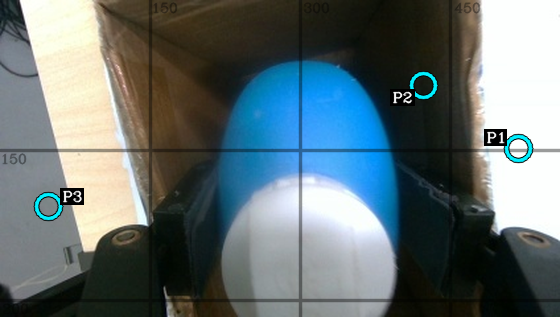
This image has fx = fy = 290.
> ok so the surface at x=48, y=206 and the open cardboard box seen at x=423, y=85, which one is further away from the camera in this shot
surface at x=48, y=206
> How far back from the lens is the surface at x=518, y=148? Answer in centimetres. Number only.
22.3
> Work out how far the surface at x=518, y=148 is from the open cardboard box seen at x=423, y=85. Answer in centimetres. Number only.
20.6
